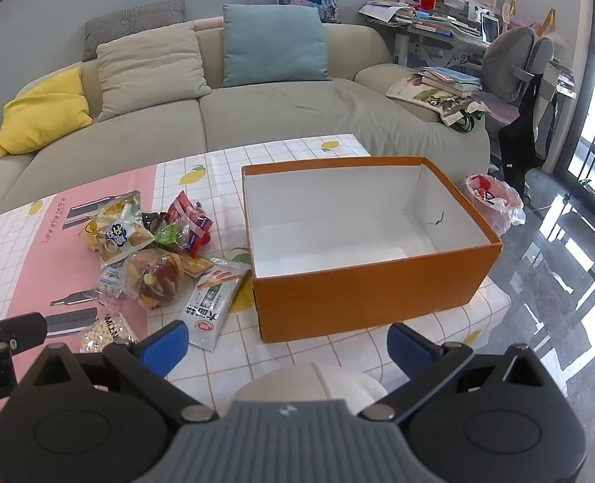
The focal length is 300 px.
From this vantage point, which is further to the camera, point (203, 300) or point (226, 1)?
point (226, 1)

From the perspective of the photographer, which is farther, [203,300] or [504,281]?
[504,281]

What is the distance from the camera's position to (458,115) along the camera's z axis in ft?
3.080

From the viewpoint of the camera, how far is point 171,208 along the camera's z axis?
1.714 ft

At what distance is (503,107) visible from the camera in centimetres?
108.5

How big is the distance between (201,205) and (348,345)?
0.361 m

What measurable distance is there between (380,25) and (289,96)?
37.02 inches

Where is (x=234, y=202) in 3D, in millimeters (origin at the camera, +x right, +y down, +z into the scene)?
(-116, -73, 560)

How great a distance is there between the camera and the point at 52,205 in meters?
0.575

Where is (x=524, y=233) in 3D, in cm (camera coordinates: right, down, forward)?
(106.8, -4.9, 116.9)

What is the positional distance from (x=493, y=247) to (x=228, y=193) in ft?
1.521

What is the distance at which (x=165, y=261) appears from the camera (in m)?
0.375

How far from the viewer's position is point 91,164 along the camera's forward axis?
0.708 meters

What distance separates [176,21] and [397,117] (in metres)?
1.077

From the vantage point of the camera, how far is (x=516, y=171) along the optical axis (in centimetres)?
110.4

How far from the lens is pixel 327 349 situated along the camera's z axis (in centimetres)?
34.7

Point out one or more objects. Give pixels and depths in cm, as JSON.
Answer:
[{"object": "pink bag", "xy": [493, 200], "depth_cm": 93.6}]

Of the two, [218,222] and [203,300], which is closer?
[203,300]
